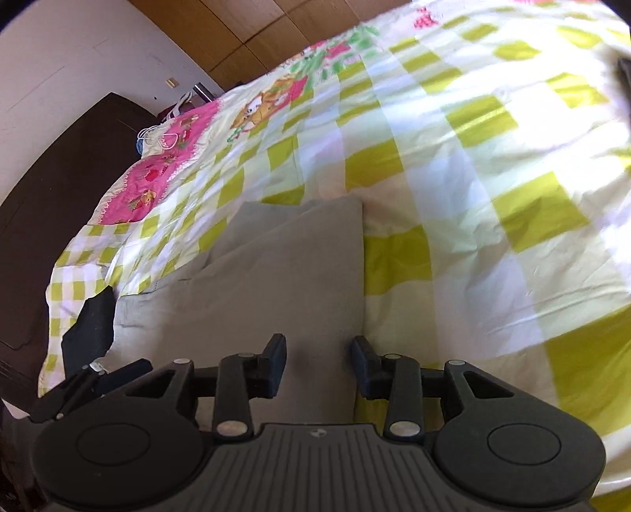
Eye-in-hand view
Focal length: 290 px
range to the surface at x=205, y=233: 38 cm.
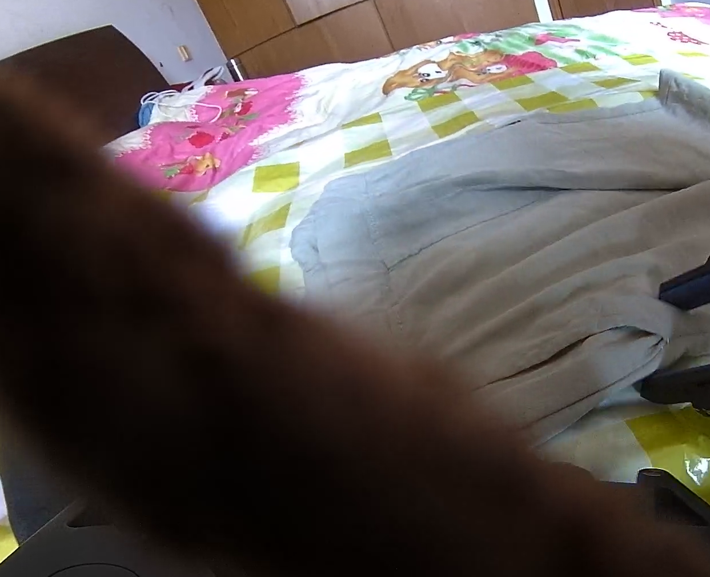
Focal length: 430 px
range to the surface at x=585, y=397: 14 cm.
